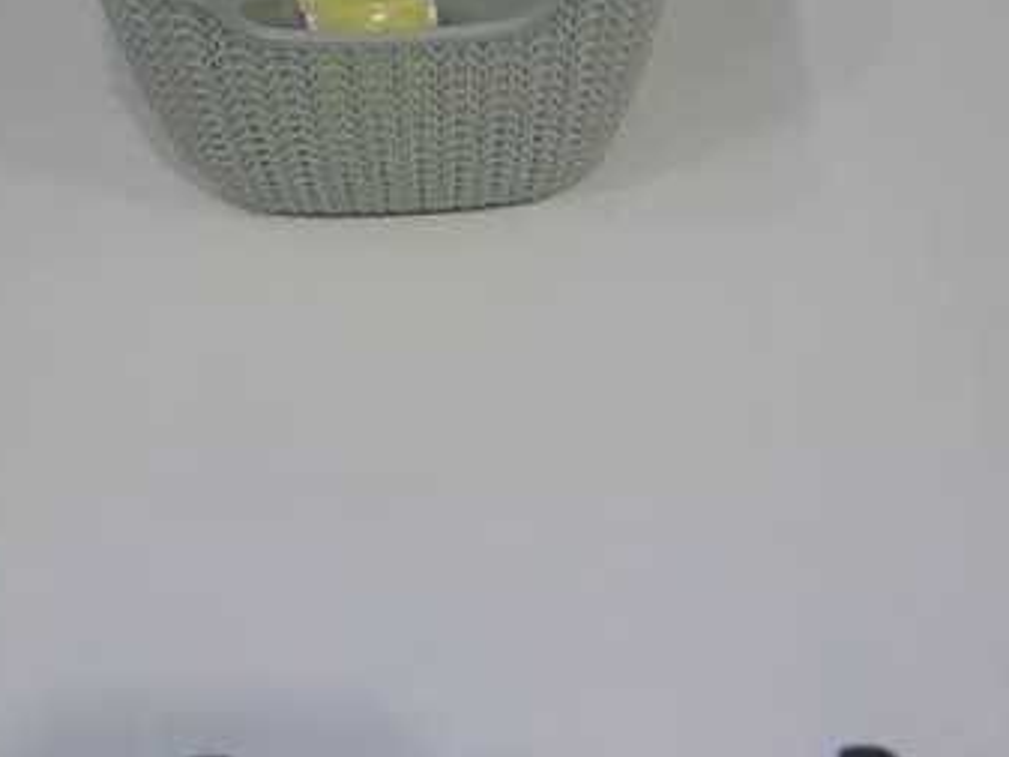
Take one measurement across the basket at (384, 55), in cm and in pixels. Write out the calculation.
Real span ≈ 13.6 cm
Edge pixels: (109, 22), (657, 22)
Apparent span = 657 − 109 = 548 px
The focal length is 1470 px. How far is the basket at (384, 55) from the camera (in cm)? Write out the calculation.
Depth = focal length × real span ÷ apparent span = 1470 × 13.6 ÷ 548 = 36.5 cm
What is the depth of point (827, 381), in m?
0.393
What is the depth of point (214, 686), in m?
0.341
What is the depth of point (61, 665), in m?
0.343
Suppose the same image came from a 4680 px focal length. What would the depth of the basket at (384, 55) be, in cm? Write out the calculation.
Depth = focal length × real span ÷ apparent span = 4680 × 13.6 ÷ 548 = 116.1 cm
